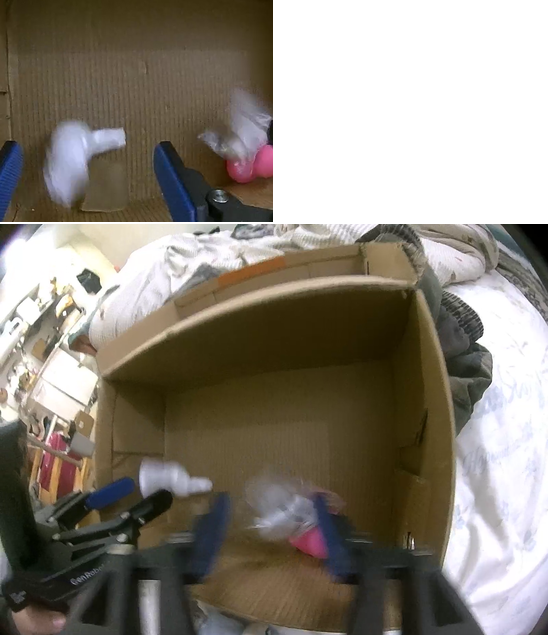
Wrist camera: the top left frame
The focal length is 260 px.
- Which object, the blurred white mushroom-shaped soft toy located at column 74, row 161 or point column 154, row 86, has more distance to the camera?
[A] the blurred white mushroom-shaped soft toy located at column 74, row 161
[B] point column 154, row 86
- [B] point column 154, row 86
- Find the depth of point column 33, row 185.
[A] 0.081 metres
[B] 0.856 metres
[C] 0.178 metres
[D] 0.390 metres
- [C] 0.178 metres
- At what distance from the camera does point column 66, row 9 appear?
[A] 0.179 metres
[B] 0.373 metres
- [A] 0.179 metres
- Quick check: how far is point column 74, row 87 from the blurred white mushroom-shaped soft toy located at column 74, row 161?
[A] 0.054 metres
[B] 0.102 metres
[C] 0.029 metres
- [A] 0.054 metres
